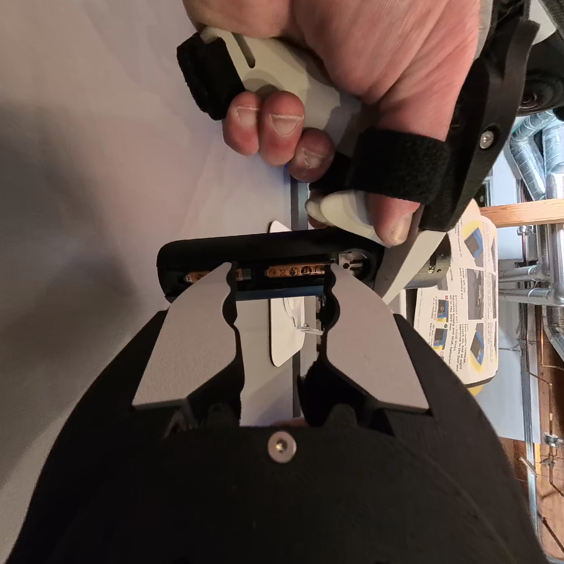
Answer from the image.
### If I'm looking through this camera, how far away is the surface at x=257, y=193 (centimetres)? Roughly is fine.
32 centimetres

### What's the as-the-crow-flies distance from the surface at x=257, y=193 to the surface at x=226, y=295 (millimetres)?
257 millimetres

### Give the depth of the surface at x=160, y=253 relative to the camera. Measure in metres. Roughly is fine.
0.13 metres

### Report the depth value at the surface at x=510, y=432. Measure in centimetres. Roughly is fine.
362 centimetres

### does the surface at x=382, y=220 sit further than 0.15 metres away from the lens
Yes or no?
No

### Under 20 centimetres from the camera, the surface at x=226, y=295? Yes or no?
Yes

